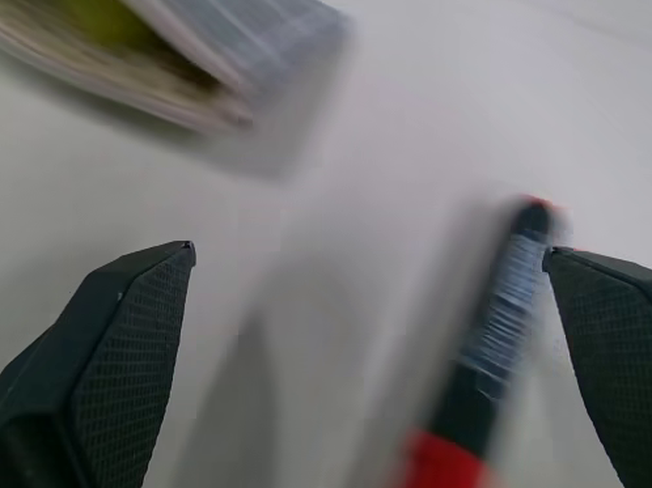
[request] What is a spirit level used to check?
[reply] A spirit level checks whether a surface is perfectly horizontal or vertical.
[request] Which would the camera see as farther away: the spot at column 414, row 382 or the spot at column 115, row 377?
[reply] the spot at column 414, row 382
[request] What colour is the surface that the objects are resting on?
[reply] The surface is white or pale grey.
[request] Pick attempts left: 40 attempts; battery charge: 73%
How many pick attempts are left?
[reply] 40 attempts
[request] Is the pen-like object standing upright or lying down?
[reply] Lying down
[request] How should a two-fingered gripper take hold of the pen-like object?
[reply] Gently, across its narrow barrel
